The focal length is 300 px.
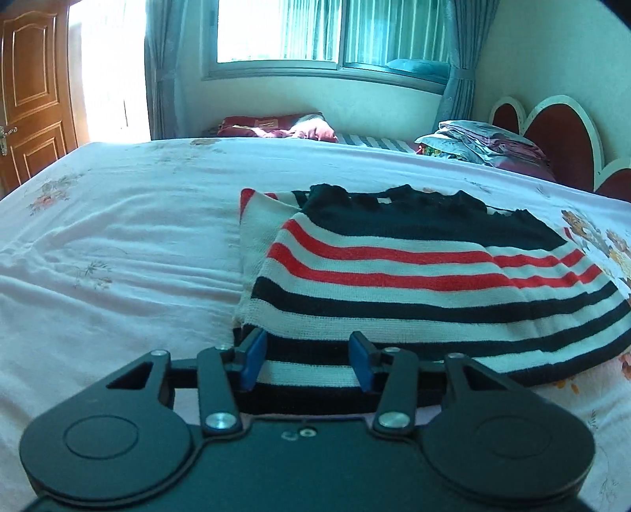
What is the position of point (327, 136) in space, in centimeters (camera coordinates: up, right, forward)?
(65.8, 9.4, 137.3)

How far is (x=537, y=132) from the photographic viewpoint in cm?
120.2

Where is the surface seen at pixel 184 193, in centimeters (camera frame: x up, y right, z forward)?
(9.3, -15.7, 34.2)

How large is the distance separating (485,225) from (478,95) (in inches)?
76.49

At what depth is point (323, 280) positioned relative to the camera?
22.0cm

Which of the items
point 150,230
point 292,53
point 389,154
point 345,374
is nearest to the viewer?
point 345,374

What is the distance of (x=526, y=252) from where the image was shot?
272 mm

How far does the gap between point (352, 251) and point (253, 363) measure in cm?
16.1

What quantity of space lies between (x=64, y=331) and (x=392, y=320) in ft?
0.824

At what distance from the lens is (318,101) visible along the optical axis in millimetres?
1670

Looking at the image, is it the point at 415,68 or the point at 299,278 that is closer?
the point at 299,278

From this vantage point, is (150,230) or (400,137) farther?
(400,137)

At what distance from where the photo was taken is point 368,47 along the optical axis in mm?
1550

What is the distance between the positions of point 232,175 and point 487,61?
6.964 feet

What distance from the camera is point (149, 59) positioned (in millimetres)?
1297

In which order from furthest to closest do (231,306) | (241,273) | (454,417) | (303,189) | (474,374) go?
(303,189), (241,273), (231,306), (474,374), (454,417)

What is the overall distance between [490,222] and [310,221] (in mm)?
247

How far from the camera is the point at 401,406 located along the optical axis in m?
0.065

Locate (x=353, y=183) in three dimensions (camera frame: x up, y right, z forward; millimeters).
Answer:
(118, 63, 403)

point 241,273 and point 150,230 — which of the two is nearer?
point 241,273

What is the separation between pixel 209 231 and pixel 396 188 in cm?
24.9

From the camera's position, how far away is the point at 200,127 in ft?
5.563

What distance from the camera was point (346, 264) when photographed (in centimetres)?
24.0
